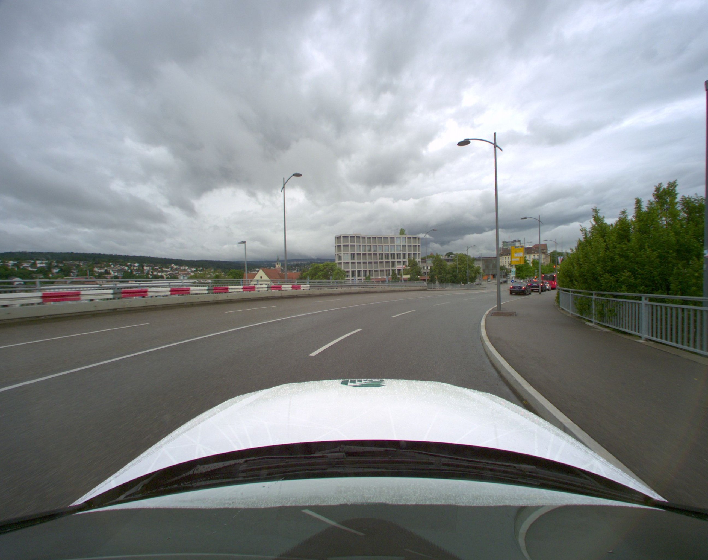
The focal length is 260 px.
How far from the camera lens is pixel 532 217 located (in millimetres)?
29317

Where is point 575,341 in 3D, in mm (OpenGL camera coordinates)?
(4707, -1351, -5761)

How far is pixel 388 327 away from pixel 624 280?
6181mm

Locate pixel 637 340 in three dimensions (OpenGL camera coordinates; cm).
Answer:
(579, -128, -551)

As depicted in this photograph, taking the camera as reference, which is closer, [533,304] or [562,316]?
[562,316]

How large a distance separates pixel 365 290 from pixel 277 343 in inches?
825

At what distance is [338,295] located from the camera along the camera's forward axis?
23.2 m

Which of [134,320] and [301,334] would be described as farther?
[134,320]

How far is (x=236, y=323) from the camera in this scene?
8558 millimetres

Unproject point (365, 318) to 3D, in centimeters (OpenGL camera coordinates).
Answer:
(26, -152, -1012)

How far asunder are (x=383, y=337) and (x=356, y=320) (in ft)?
8.82

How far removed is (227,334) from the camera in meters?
7.07

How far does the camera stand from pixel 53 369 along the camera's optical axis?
432 centimetres

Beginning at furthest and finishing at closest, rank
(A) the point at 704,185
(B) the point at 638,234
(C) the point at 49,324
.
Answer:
(C) the point at 49,324 → (B) the point at 638,234 → (A) the point at 704,185

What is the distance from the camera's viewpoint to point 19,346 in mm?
5543

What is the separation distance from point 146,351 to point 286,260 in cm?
1475

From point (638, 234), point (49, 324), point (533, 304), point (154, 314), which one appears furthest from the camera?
point (533, 304)

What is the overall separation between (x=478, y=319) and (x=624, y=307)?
4.76 meters

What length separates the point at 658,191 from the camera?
24.5 ft

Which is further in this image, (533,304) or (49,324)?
(533,304)

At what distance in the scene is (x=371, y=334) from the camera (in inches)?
291

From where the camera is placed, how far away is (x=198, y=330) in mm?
7343

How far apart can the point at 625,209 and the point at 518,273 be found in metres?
62.1
